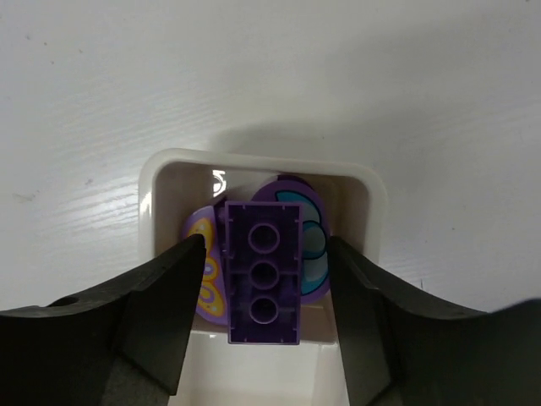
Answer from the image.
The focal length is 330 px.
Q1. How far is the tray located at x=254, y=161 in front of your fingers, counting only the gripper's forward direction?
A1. 13 millimeters.

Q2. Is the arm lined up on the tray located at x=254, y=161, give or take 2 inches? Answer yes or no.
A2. Yes.

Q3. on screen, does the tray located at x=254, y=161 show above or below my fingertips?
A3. Above.

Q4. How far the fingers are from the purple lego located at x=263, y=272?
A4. 15 millimeters.

